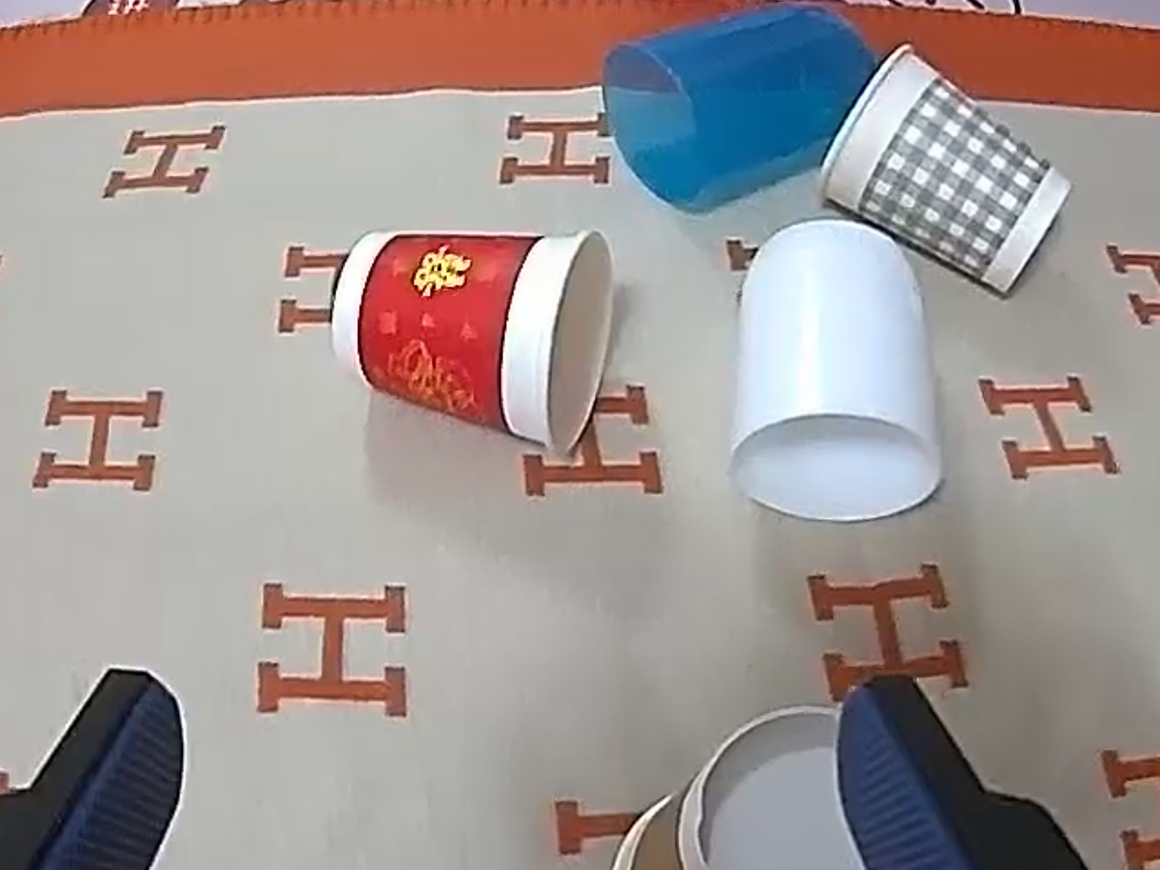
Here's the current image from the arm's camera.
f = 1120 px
If the wrist rolled 180 degrees so the camera is upside down, would the red cup @ (481, 331) show up to the right or left of the checked cup @ (944, 177)?
Options: right | left

right

Which side of the frame, right or left, holds the white cup @ (835, 376)?
Options: left | right

right

Counting pixel columns from the left edge, does the red cup @ (481, 331) sit in a higher-numbered column than the checked cup @ (944, 177)?
Options: yes | no

no

In pixel coordinates where y counts downward from the top row, which of the checked cup @ (944, 177) or the white cup @ (835, 376) has the larger y value?
Options: the checked cup | the white cup

the white cup

